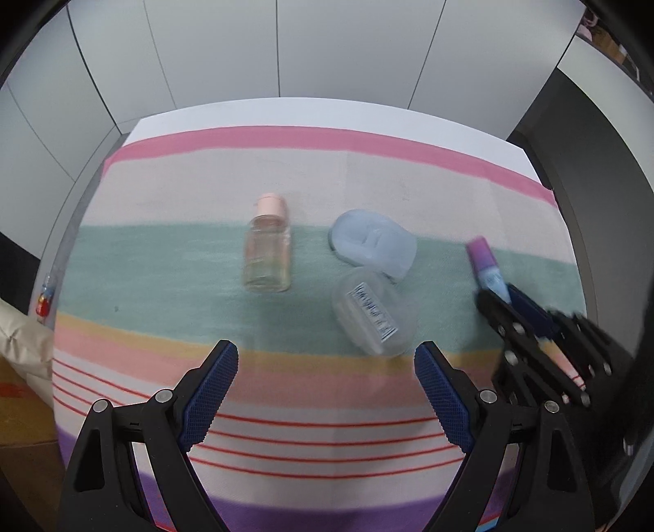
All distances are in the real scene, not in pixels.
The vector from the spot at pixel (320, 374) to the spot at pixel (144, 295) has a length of 14 centimetres.
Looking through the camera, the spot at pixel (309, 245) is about 17 centimetres away.
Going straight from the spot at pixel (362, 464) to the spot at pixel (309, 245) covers 15 centimetres.
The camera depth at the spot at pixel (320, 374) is 14 centimetres.
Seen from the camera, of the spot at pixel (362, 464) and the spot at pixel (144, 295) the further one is the spot at pixel (144, 295).
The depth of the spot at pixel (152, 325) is 14 centimetres.
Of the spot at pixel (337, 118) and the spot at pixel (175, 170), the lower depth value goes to the spot at pixel (175, 170).
